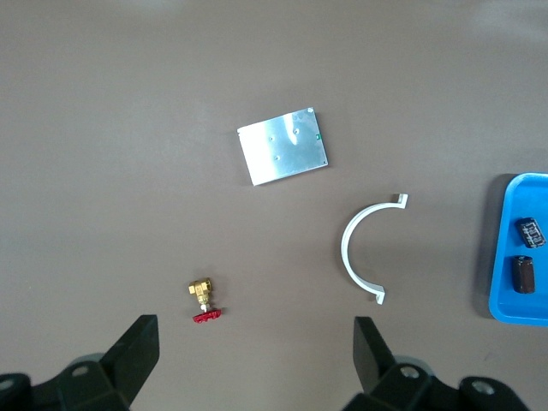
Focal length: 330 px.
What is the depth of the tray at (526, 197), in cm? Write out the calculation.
True size ≈ 25.6 cm
Edge pixels: (518, 175), (518, 323)
Size in the image = 323 − 175 = 148 px
Depth = focal length × true size / size in the image = 330 × 25.6 / 148 = 57.1 cm
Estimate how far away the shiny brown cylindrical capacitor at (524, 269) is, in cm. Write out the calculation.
True size ≈ 6.5 cm
Edge pixels: (524, 256), (524, 293)
Size in the image = 293 − 256 = 37 px
Depth = focal length × true size / size in the image = 330 × 6.5 / 37 = 58.0 cm
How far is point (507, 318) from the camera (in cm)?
57.4
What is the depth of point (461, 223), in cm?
59.0
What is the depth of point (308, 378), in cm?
63.6
